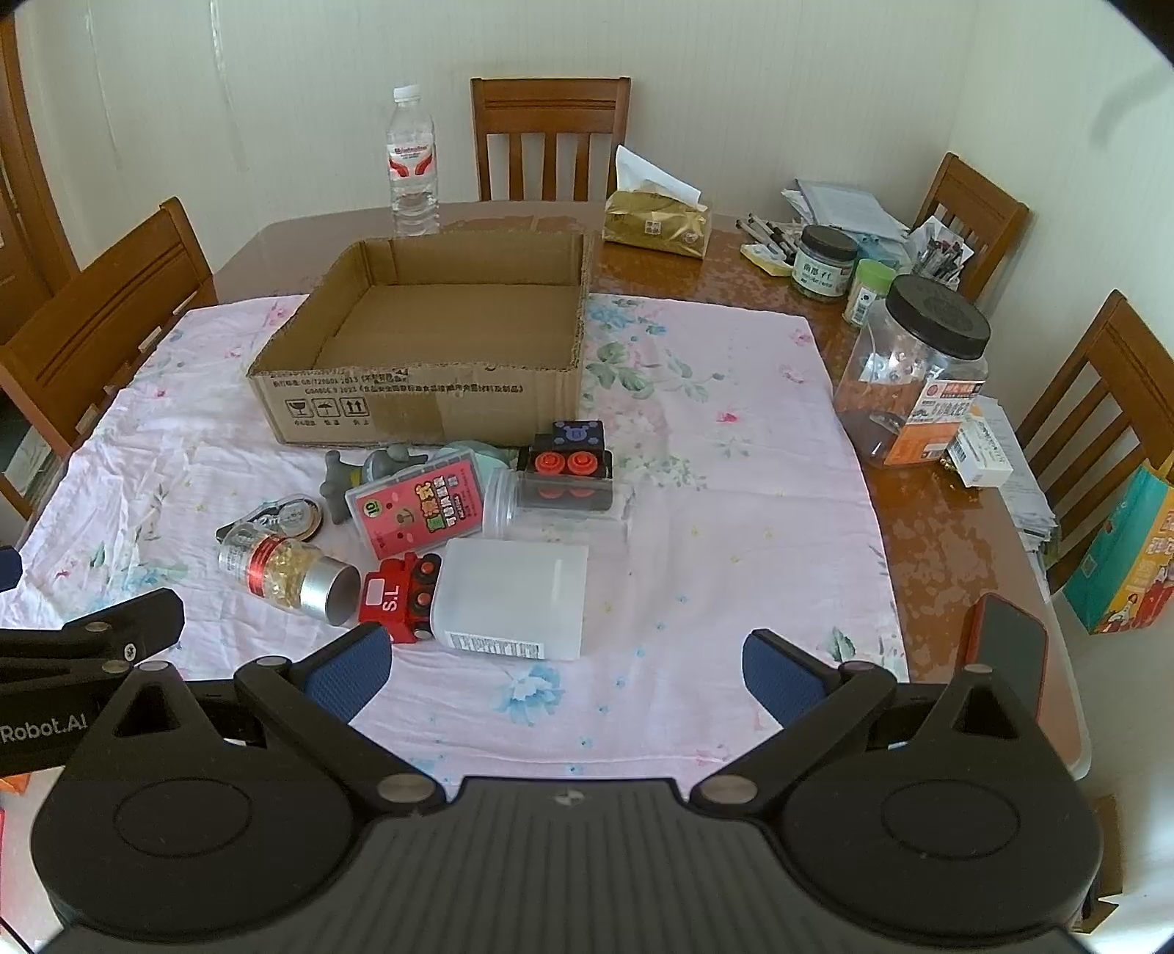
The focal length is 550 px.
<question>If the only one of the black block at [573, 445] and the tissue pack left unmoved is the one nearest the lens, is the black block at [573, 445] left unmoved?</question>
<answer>Yes.</answer>
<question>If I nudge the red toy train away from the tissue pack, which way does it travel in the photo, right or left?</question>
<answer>Left.</answer>
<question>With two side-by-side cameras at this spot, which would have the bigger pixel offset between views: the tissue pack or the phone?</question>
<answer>The phone.</answer>
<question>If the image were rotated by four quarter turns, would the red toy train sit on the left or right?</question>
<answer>Left.</answer>
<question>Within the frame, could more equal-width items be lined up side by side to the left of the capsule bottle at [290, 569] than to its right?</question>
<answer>No.</answer>
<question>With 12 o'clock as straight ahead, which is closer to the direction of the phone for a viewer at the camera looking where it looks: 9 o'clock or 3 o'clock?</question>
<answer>3 o'clock.</answer>
